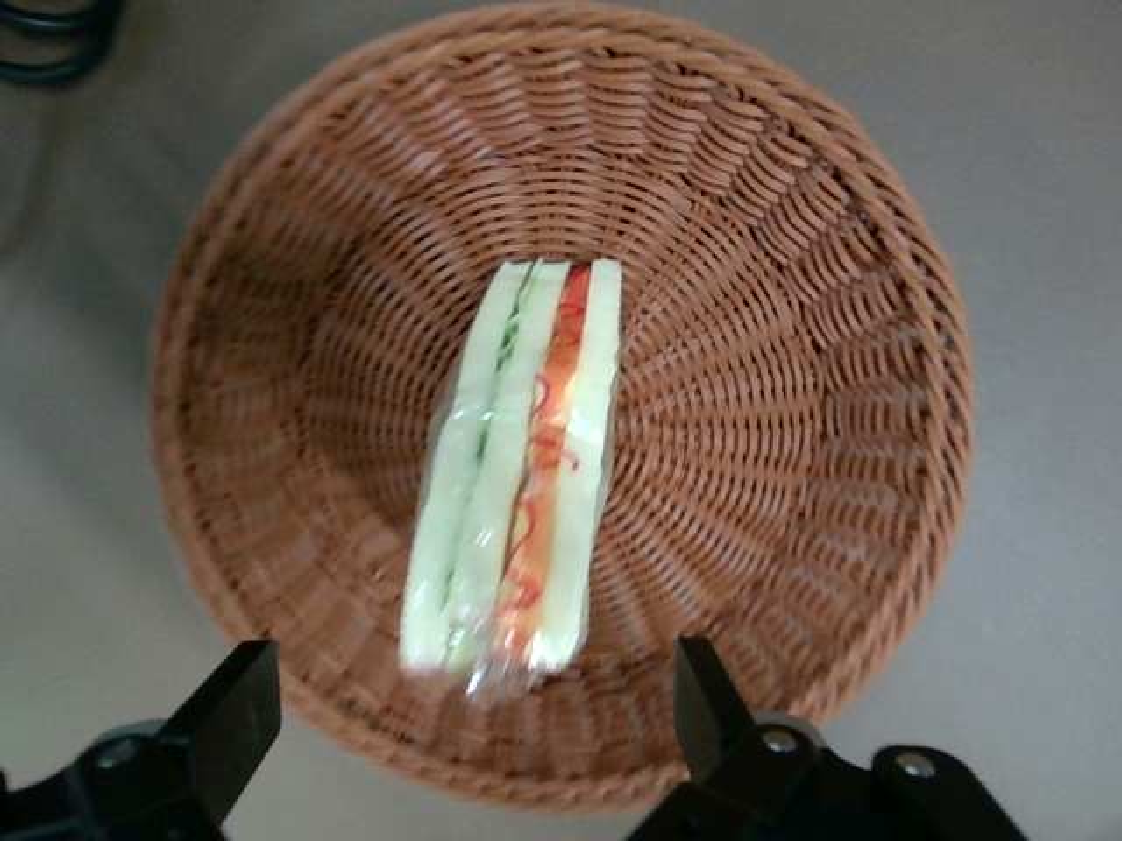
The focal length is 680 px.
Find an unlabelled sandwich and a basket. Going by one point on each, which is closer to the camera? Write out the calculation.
Unlabelled sandwich: at (519, 465), depth ≈ 20.9 cm
Basket: at (789, 351), depth ≈ 27.3 cm
Comparison: 20.9 < 27.3
Closer: unlabelled sandwich
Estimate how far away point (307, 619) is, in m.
0.275
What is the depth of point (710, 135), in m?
0.244
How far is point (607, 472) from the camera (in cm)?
23.5
